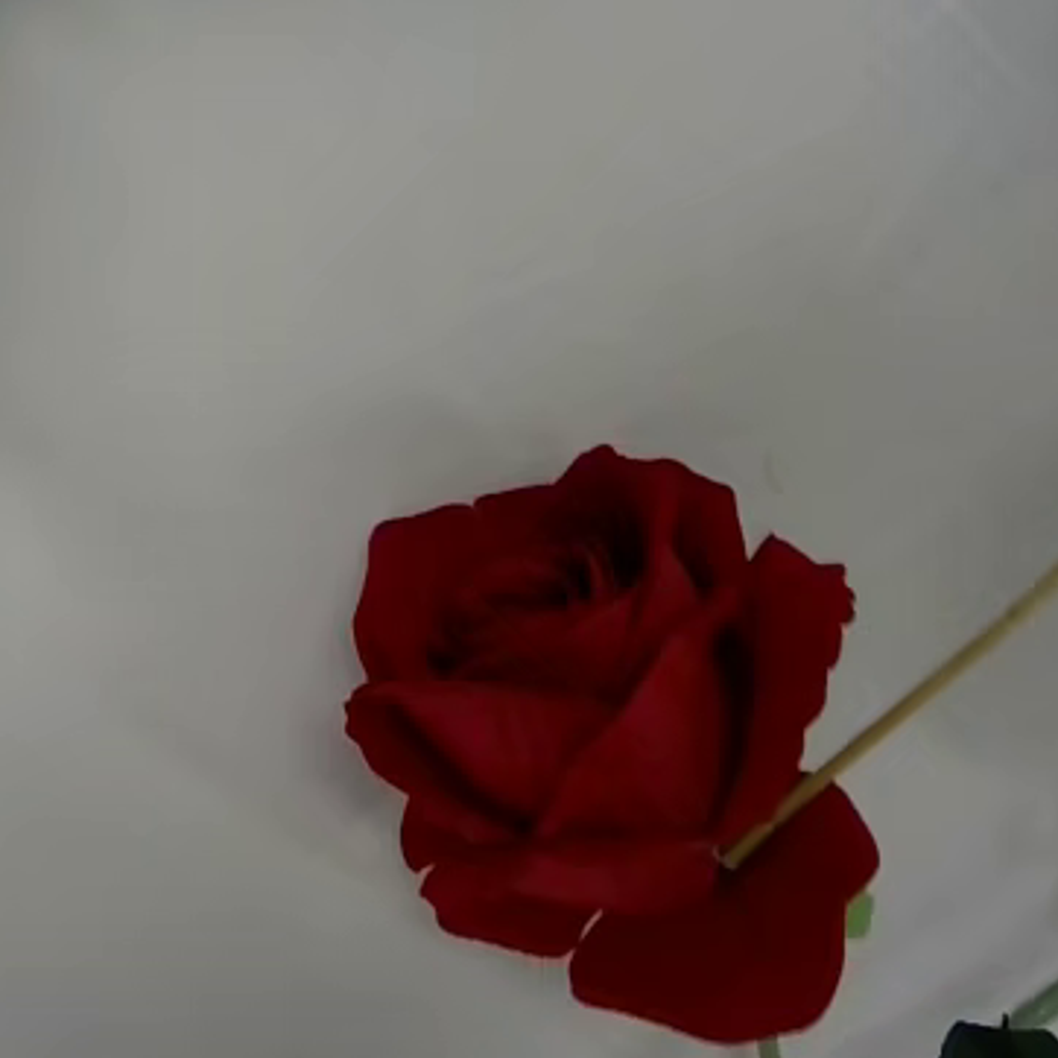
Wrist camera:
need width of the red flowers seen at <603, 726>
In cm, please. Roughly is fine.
7
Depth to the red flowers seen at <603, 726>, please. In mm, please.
155
